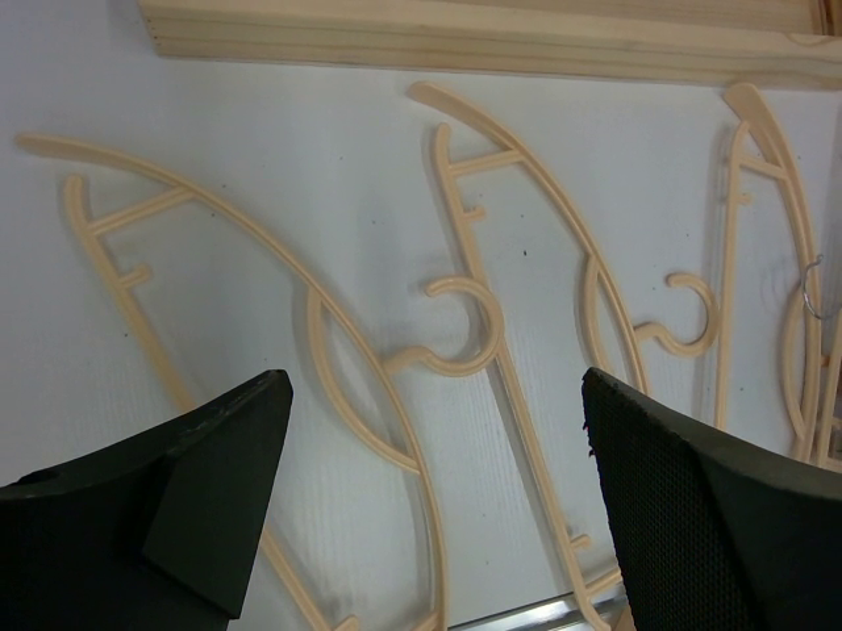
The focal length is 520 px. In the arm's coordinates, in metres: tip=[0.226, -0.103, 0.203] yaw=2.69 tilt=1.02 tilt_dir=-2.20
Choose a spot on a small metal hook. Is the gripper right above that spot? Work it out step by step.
Small metal hook: pixel (813, 263)
Spot straight below the gripper: (351, 381)
Error right in the picture ≈ 0.395 m
Error up in the picture ≈ 0.102 m
Picture right, in the arm's axes = (cos(yaw), sin(yaw)) = (cos(2.69), sin(2.69)) = (-0.900, 0.436)
Picture up, in the arm's axes = (-sin(yaw), cos(yaw)) = (-0.436, -0.900)
Move = error right * picture right + error up * picture up = 0.395 * (-0.900, 0.436) + 0.102 * (-0.436, -0.900) = (-0.400, 0.080) m
New position = tip + move = (0.226, -0.103) + (-0.400, 0.080) = (-0.174, -0.023) m
Length of the move = sqrt((-0.400)^2 + 0.080^2) = 0.408 m
Lined up (within 0.02 m)? 0.408 >= 0.02, so no
